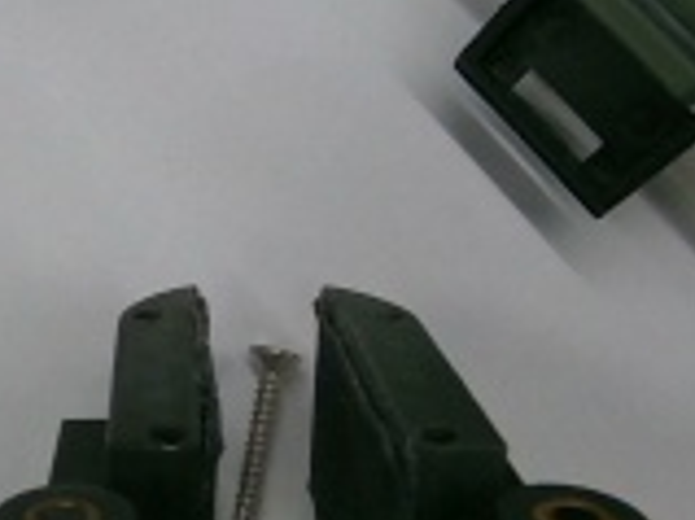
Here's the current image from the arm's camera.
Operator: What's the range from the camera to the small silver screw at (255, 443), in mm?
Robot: approximately 119 millimetres
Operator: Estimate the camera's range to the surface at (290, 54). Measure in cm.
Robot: approximately 13.6 centimetres
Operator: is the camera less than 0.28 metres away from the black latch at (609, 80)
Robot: yes
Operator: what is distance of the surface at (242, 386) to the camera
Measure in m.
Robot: approximately 0.122 metres
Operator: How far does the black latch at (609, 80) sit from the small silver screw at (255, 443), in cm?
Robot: approximately 6.0 centimetres
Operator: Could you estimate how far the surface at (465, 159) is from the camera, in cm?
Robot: approximately 13.4 centimetres
